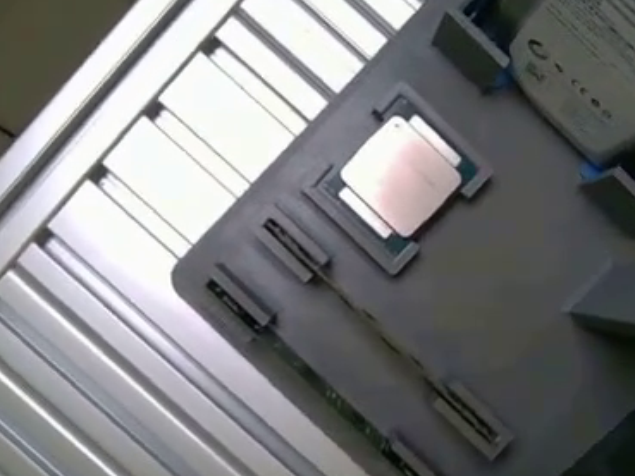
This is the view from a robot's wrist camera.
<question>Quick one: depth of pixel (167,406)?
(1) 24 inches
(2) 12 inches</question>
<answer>2</answer>
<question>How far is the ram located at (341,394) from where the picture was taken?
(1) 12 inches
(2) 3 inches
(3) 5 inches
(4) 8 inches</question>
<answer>1</answer>
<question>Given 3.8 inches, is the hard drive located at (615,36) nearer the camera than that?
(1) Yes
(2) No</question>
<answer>2</answer>
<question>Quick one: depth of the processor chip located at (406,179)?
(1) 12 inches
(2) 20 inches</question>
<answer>1</answer>
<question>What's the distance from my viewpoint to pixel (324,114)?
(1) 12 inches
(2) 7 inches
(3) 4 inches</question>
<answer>1</answer>
